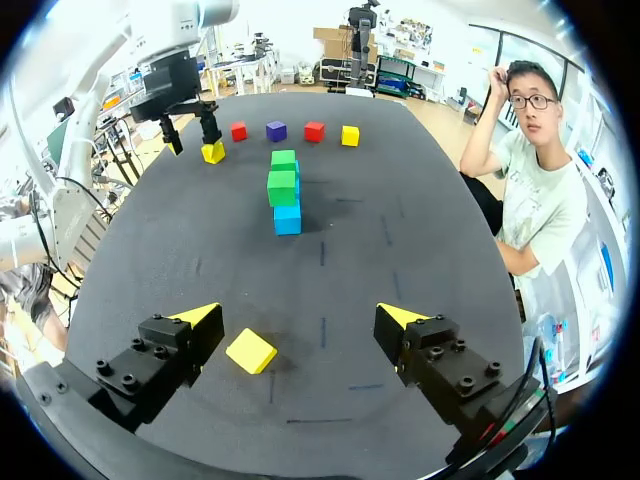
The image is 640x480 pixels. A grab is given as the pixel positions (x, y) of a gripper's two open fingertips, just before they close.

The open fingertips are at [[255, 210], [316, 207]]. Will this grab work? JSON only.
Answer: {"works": true}

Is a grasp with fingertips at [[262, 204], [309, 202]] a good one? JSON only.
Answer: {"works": true}

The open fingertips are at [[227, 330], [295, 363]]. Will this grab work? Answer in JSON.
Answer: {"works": true}

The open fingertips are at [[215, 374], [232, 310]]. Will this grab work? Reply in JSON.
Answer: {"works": false, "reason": "misses"}

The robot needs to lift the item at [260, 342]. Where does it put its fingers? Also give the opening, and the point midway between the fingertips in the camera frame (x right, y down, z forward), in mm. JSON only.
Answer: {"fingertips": [[234, 335], [279, 370]], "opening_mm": 53, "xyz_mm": [-47, 109, 166]}

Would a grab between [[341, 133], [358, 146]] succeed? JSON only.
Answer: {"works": true}

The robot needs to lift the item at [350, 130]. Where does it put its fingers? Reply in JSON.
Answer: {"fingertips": [[335, 137], [364, 141]]}

